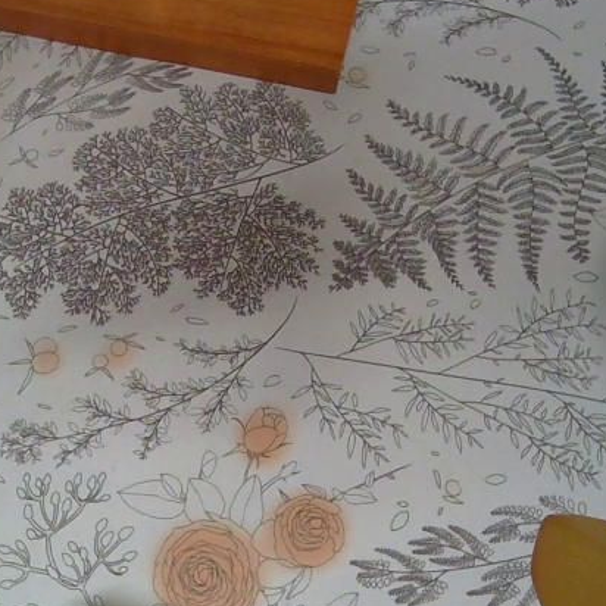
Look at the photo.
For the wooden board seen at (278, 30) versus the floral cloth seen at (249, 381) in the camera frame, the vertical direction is up.
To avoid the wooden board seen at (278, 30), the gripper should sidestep left.
